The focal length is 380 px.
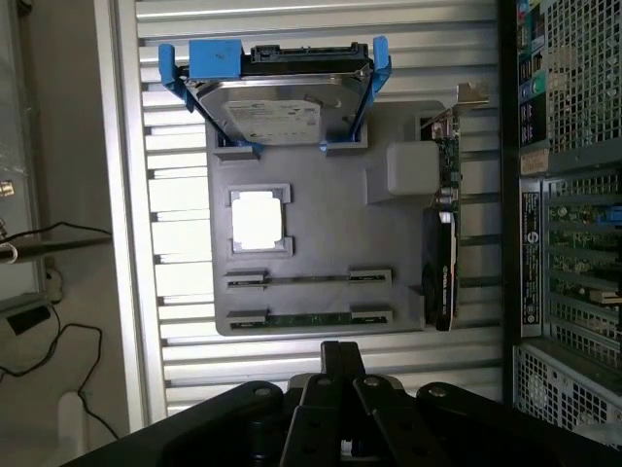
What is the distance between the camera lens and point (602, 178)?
0.870 feet

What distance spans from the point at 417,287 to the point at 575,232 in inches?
5.08

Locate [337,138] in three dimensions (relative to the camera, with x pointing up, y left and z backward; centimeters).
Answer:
(8.3, -2.3, -32.1)

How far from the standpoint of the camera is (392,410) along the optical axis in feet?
0.295

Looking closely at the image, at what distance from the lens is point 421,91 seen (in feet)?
1.152

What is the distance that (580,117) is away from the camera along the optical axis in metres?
0.260

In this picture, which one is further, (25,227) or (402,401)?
(25,227)

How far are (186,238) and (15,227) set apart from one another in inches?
40.80

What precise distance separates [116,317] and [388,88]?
1.190m

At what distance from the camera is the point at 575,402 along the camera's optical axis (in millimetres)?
277

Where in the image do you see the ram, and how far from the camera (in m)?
(309,317), 0.346 m

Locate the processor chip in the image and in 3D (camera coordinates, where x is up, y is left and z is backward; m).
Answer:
[259, 220], at (0.015, 0.044, -0.334)

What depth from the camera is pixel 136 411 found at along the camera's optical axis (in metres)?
0.365

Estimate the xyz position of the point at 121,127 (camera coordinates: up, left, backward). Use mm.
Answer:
(103, 176, -356)

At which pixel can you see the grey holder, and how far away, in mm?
(330, 244), 348 mm

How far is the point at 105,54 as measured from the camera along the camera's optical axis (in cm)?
34.7

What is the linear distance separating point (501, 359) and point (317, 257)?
0.202m

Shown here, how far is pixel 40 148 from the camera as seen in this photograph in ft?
3.824

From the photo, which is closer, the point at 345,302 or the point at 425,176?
the point at 425,176

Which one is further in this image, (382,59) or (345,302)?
(345,302)
